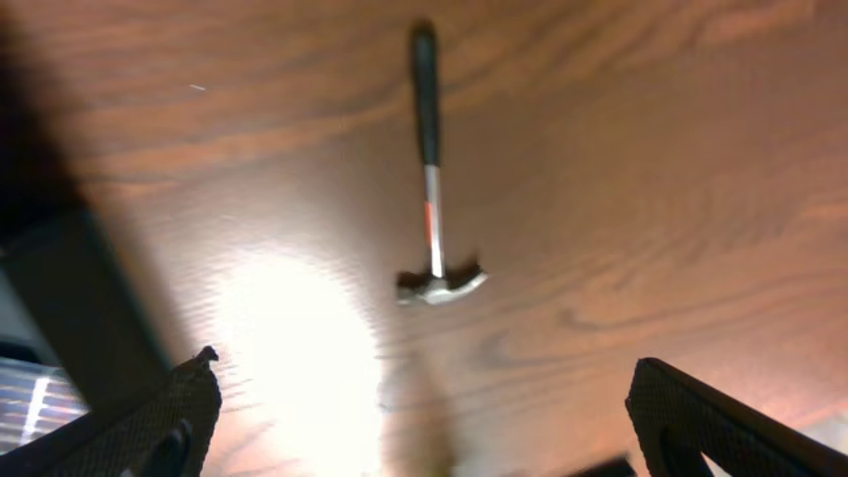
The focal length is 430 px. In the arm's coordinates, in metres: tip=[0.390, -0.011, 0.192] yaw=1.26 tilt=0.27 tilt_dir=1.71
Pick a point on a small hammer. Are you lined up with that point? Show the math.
Small hammer: at (433, 289)
Spot straight below the gripper: (346, 195)
Offset right in the image ≈ 0.062 m
Offset up in the image ≈ -0.076 m
Image right, in the arm's axes = (cos(yaw), sin(yaw)) = (cos(1.26), sin(1.26)) = (0.306, 0.952)
Image up, in the arm's axes = (-sin(yaw), cos(yaw)) = (-0.952, 0.306)
Move = offset right × image right + offset up × image up = 0.062 × (0.306, 0.952) + (-0.076) × (-0.952, 0.306) = (0.091, 0.036) m
Target = tip + move = (0.390, -0.011) + (0.091, 0.036) = (0.481, 0.025) m
Distance to move = √(0.091² + 0.036²) = 0.098 m
Lined up (within 0.02 m)? 0.098 ≥ 0.02, so no
